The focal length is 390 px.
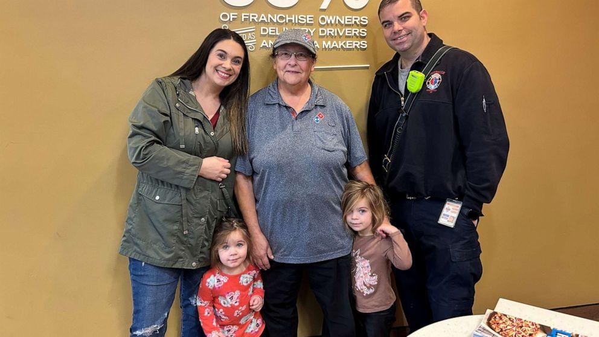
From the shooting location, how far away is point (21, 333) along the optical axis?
1.98 meters

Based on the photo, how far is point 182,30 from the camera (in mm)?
1914

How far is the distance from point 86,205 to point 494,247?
2.33 m

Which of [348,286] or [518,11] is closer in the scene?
[348,286]

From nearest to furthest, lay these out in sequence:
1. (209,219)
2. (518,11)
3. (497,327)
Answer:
(497,327) → (209,219) → (518,11)

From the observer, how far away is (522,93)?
7.62 feet

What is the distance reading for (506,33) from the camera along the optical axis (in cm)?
225

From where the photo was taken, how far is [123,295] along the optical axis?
2.06 metres

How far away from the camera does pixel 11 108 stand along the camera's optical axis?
6.04 ft

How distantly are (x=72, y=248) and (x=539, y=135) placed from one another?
8.83 feet

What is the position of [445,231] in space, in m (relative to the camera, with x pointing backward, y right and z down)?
(-1.76, 0.65, 0.28)

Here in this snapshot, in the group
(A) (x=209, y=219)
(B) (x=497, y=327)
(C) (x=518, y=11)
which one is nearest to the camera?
(B) (x=497, y=327)

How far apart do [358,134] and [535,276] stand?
1629 mm

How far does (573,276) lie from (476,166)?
154 cm

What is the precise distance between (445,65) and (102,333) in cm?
217

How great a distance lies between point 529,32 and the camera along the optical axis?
2279 millimetres

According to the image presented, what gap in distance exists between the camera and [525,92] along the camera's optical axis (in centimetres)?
232

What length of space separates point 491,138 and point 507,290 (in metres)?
1.32

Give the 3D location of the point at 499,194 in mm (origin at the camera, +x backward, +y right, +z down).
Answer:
(-2398, 1219, 160)

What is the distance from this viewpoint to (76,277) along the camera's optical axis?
2000 mm

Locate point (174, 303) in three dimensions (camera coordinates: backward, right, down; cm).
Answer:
(-210, -67, 72)

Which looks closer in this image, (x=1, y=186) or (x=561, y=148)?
(x=1, y=186)

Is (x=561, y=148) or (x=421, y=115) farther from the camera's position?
(x=561, y=148)
